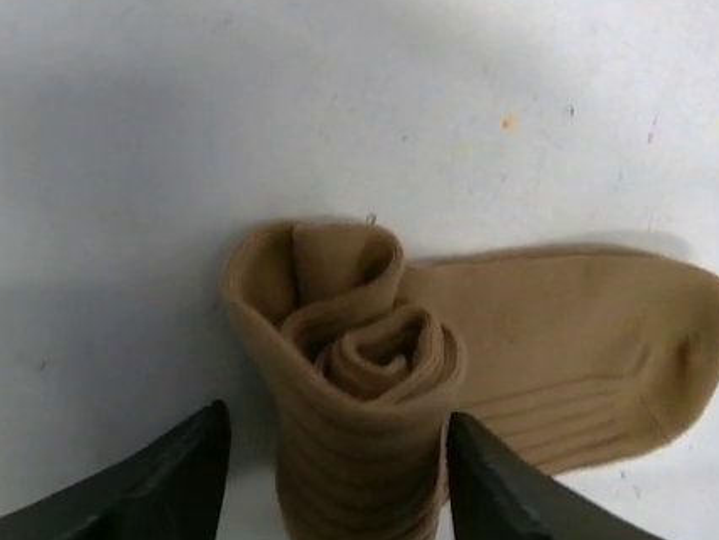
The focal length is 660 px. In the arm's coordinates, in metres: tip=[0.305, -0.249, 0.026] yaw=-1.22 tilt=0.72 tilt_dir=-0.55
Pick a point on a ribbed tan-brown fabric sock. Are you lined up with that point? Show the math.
Ribbed tan-brown fabric sock: pixel (362, 370)
Going straight down, the gripper lands at: (335, 423)
Error right in the image ≈ 0.000 m
Error up in the image ≈ 0.018 m
Image right, in the arm's axes = (cos(yaw), sin(yaw)) = (cos(-1.22), sin(-1.22)) = (0.344, -0.939)
Image up, in the arm's axes = (-sin(yaw), cos(yaw)) = (0.939, 0.344)
Move = error right × image right + error up × image up = 0.000 × (0.344, -0.939) + 0.018 × (0.939, 0.344) = (0.017, 0.006) m
Target = tip + move = (0.305, -0.249) + (0.017, 0.006) = (0.322, -0.243) m
Distance to move = √(0.017² + 0.006²) = 0.018 m
Lined up (within 0.02 m)? 0.018 < 0.02, so yes
